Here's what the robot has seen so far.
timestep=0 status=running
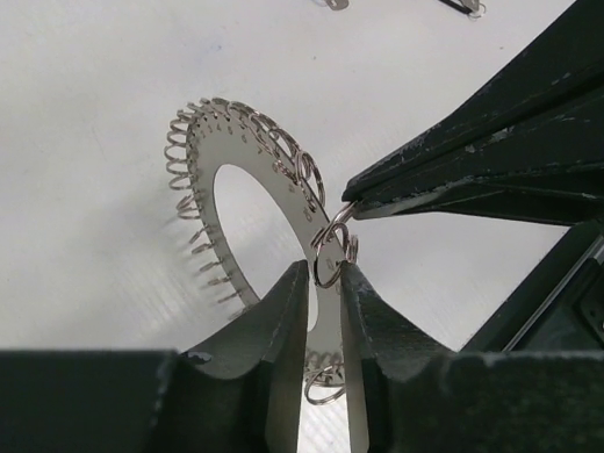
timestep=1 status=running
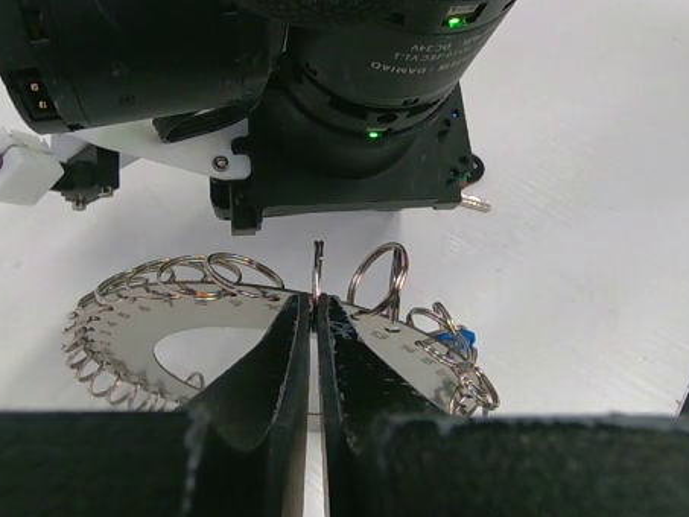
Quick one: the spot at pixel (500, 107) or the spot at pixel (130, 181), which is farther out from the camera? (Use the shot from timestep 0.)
The spot at pixel (130, 181).

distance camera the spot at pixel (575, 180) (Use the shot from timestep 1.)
Approx. 13.3 inches.

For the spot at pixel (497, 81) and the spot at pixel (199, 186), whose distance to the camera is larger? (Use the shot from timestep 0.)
The spot at pixel (199, 186).

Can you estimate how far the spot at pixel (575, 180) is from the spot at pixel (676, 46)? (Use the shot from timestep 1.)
Approx. 5.5 inches.

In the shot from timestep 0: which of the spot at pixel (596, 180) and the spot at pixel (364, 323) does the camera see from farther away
The spot at pixel (596, 180).

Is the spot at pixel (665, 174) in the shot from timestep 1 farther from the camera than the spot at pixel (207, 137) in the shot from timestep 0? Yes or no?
Yes.

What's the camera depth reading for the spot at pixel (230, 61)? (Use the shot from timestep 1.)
Approx. 4.8 inches.

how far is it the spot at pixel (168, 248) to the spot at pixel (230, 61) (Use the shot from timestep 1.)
Approx. 7.8 inches.

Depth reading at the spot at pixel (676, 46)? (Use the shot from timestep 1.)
Approx. 15.4 inches.

